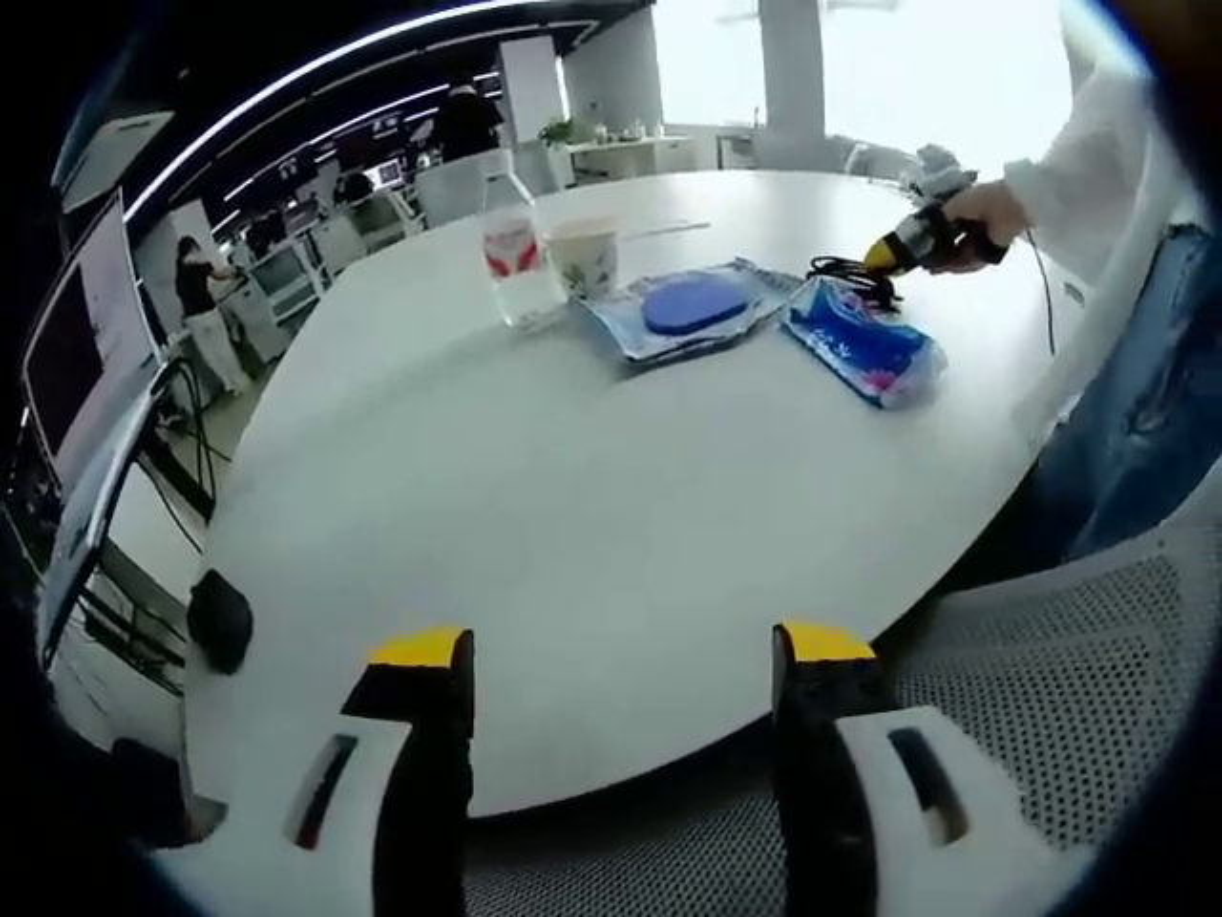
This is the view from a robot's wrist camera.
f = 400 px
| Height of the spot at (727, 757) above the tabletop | 0.0 centimetres |
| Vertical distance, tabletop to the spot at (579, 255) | 6.3 centimetres |
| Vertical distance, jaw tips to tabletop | 5.8 centimetres |
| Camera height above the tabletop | 18.2 centimetres |
